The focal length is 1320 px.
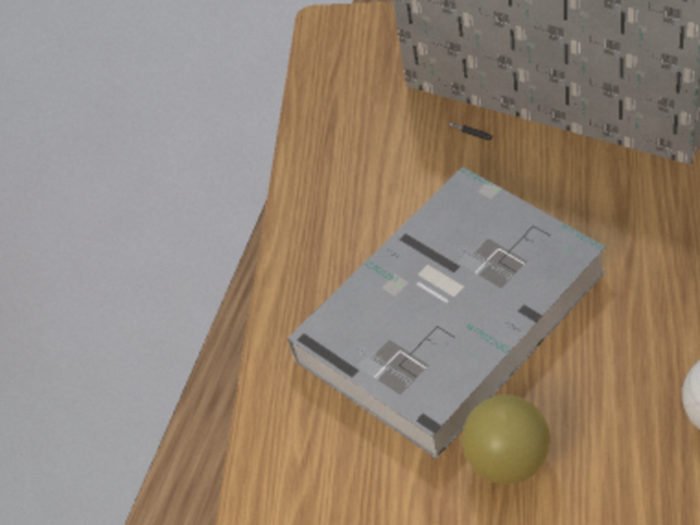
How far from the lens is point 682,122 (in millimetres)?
1122

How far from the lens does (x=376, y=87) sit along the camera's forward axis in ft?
4.180

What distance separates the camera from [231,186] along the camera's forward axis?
7.490 feet

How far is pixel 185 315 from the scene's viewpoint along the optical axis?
83.75 inches

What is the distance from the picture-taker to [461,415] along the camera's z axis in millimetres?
1017

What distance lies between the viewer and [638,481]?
0.977m

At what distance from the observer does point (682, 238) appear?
111.0 cm

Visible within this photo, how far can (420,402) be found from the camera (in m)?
1.009
